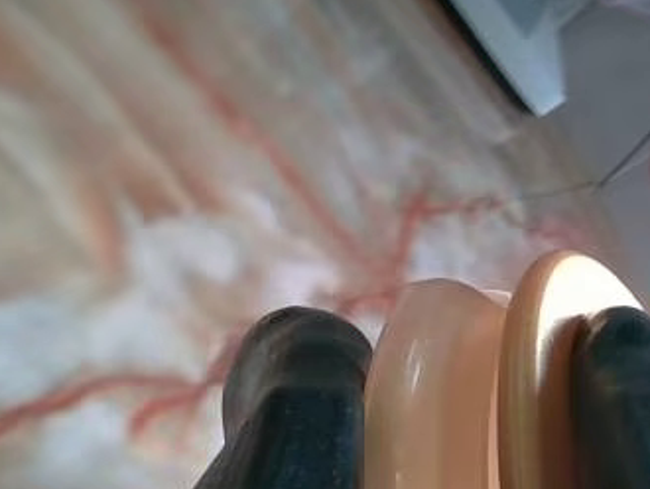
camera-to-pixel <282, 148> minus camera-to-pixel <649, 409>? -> 20.1 cm farther.
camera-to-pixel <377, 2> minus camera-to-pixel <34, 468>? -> 33.1 cm farther.
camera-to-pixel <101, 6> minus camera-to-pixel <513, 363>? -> 14.7 cm farther.
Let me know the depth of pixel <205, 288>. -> Somewhere near 19.6 cm.
